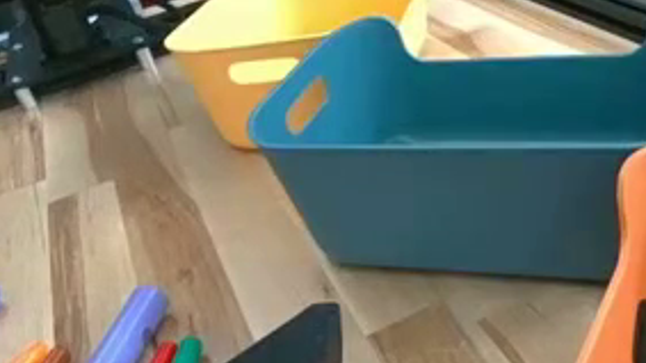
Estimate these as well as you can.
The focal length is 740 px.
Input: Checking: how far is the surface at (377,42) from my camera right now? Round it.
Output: 43 cm
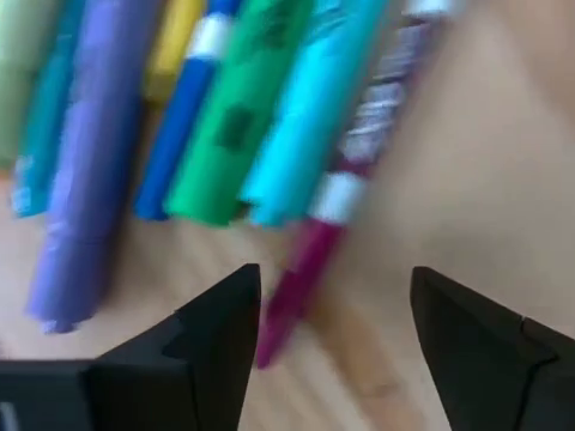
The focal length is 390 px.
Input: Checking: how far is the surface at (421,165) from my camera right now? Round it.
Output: 12 cm
